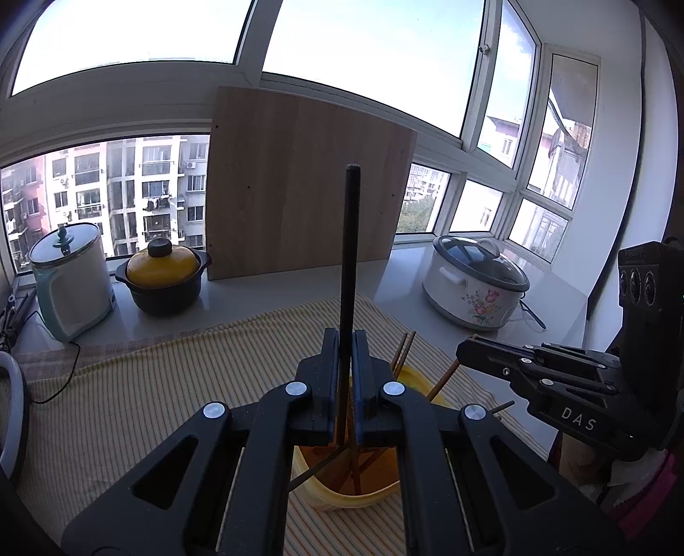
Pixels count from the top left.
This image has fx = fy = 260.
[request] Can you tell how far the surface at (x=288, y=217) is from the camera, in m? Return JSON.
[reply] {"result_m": 0.589}
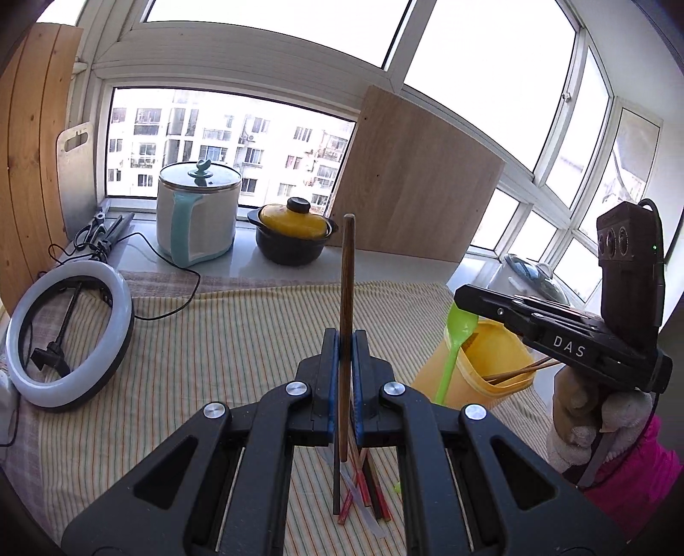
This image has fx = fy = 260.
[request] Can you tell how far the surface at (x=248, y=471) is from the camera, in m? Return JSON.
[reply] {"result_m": 0.049}
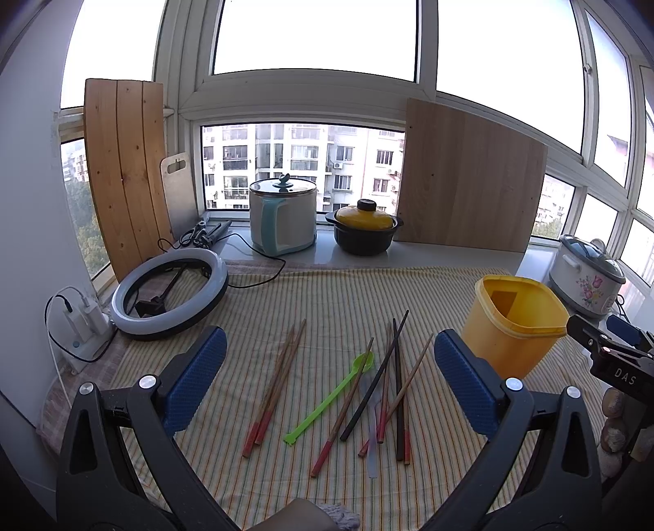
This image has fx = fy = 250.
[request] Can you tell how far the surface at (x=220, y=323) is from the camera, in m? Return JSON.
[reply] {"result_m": 0.378}
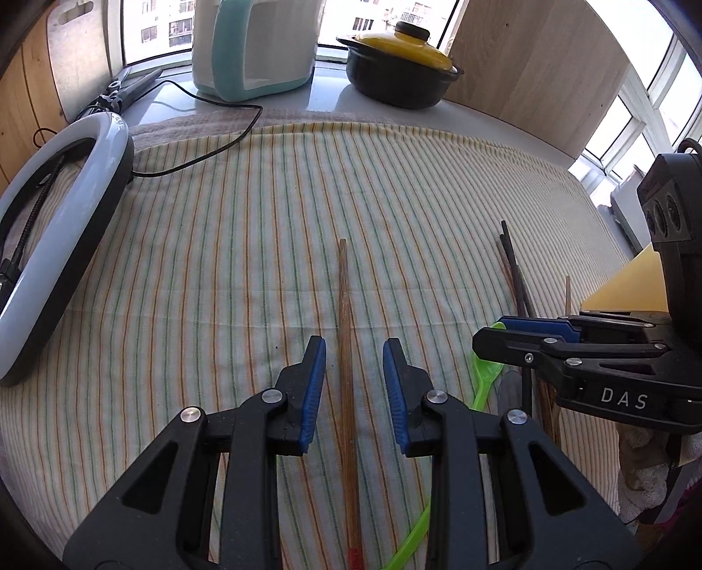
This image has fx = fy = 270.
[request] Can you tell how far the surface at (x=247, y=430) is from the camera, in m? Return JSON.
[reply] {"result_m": 0.062}
